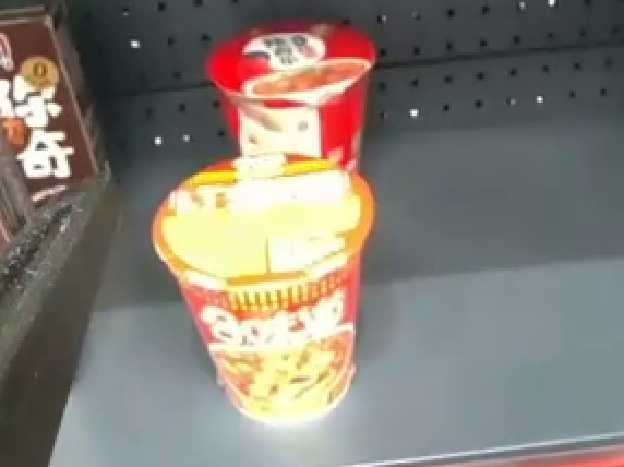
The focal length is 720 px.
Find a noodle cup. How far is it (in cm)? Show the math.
Pixel: (291, 68)
Edges: (211, 77), (364, 100)
Apparent size = √((364 - 211)² + (100 - 77)²) = 155 px
True size ≈ 8.7 cm
Distance = focal length × true size / apparent size = 720 × 8.7 / 155 = 40.4 cm
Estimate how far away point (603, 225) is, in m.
0.45
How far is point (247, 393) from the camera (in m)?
0.33
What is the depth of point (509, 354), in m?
0.37
